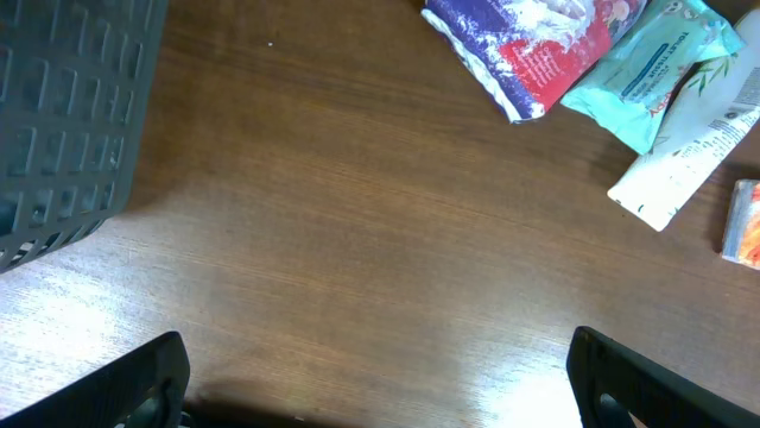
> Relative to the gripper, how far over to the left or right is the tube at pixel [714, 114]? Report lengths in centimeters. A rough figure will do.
right by 28 centimeters
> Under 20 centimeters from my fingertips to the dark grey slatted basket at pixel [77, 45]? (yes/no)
no
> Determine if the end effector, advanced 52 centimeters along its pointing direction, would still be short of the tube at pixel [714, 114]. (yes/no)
no
